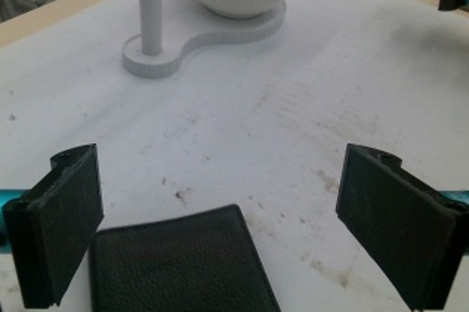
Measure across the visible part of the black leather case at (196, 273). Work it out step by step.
True size ≈ 9.4 cm
Opposite edges: (90, 280), (263, 270)
Apparent size = √((263 - 90)² + (280 - 270)²) = 173 px
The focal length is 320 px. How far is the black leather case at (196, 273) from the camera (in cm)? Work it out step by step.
Distance from the camera = focal length · true size / apparent size = 320 · 9.4 / 173 = 17.4 cm
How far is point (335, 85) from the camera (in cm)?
32.9
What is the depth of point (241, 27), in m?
0.357
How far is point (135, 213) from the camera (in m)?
0.214
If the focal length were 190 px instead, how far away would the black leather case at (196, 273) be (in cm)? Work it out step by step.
Distance from the camera = focal length · true size / apparent size = 190 · 9.4 / 173 = 10.3 cm
